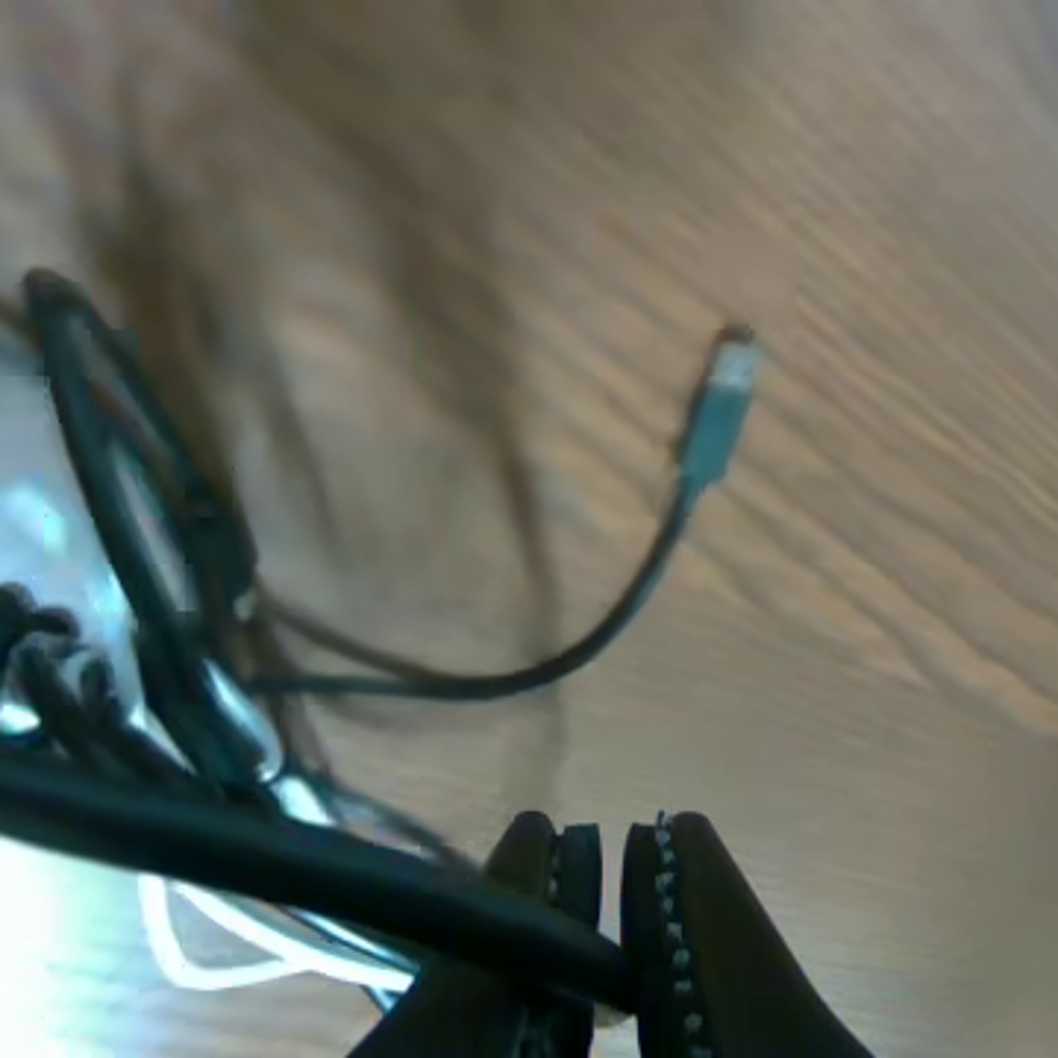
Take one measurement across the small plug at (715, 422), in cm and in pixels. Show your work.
Real size: about 4.9 cm
Opposite edges: (694, 485), (747, 327)
Apparent size = sqrt((747 - 694)^2 + (485 - 327)^2) = 167 px
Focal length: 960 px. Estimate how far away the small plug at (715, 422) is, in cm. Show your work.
Depth = focal length * real size / apparent size = 960 * 4.9 / 167 = 28.2 cm
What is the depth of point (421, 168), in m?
0.221
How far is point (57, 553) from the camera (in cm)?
20.7
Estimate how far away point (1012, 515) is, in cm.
36.2
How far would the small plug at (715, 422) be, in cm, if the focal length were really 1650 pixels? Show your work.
Depth = focal length * real size / apparent size = 1650 * 4.9 / 167 = 48.4 cm
